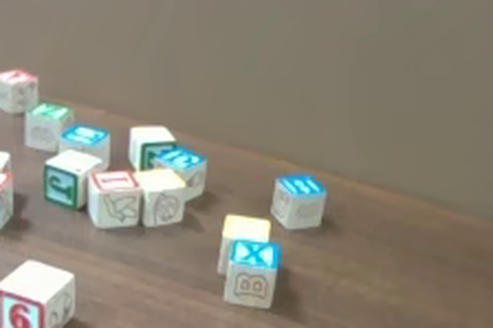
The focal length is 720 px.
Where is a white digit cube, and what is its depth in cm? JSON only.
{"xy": [256, 258], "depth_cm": 44.2}
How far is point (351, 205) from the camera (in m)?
0.60
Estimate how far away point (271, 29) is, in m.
0.63
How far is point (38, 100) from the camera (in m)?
0.71
